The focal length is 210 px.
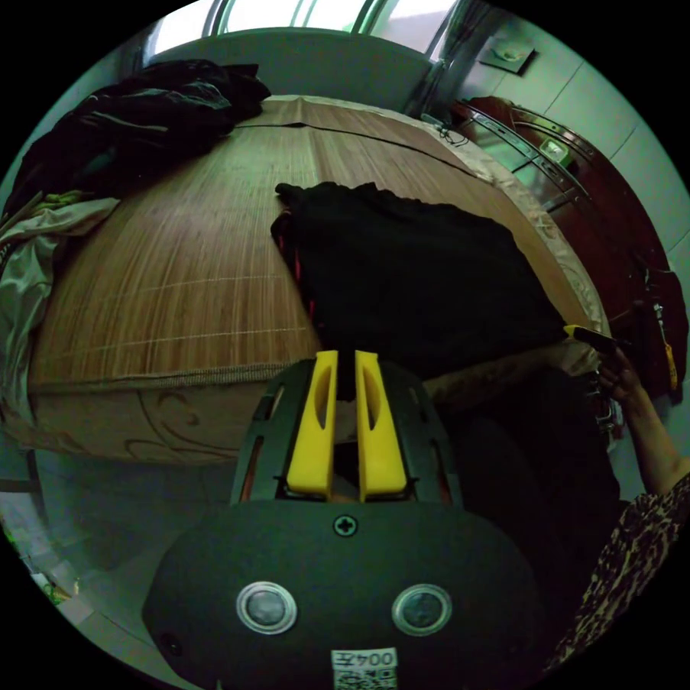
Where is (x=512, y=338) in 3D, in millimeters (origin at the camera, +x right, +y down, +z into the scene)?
(235, -13, 250)

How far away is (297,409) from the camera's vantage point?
0.272 ft

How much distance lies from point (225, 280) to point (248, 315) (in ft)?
0.17

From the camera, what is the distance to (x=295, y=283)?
0.21 m

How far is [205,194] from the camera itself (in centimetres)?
23.8

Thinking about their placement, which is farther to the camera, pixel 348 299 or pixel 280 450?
pixel 348 299

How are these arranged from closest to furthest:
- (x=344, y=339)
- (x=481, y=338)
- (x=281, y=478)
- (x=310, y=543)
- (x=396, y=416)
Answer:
(x=310, y=543) → (x=281, y=478) → (x=396, y=416) → (x=344, y=339) → (x=481, y=338)

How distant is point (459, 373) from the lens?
23.0 cm

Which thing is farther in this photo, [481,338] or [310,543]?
[481,338]

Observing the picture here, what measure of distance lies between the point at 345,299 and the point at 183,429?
0.21 m

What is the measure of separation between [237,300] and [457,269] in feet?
0.91

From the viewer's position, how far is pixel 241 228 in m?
0.22

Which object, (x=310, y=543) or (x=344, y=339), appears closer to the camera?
(x=310, y=543)

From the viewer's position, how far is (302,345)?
7.34 inches

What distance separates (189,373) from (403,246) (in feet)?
0.90

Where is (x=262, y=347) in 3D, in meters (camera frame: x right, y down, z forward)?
(-0.070, 0.001, 0.176)

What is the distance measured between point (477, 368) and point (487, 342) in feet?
0.11

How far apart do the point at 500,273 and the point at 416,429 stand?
36.3 centimetres

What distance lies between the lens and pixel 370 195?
0.980ft

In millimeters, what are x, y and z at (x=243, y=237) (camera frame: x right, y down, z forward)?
(-118, -128, 219)

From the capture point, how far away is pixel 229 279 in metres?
0.19

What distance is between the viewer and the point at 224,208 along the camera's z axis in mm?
233

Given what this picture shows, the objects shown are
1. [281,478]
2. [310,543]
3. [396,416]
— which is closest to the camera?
[310,543]
